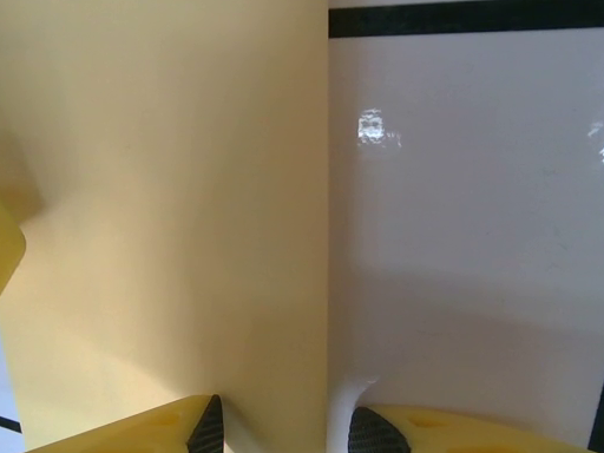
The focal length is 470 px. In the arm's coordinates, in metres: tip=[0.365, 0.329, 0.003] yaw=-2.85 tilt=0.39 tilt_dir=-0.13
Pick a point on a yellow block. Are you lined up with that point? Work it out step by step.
Yellow block: pixel (136, 98)
Where the gripper would land: (298, 416)
Gap right in the image ≈ -0.023 m
Gap up in the image ≈ 0.061 m
Image right, in the arm's axes = (cos(yaw), sin(yaw)) = (cos(-2.85), sin(-2.85)) = (-0.958, -0.287)
Image up, in the arm's axes = (-sin(yaw), cos(yaw)) = (0.287, -0.958)
Move = gap right × image right + gap up × image up = -0.023 × (-0.958, -0.287) + 0.061 × (0.287, -0.958) = (0.040, -0.052) m
New position = tip + move = (0.365, 0.329) + (0.040, -0.052) = (0.405, 0.277) m
Distance to move = √(0.040² + (-0.052)²) = 0.066 m
Lined up (within 0.02 m)? 0.066 ≥ 0.02, so no
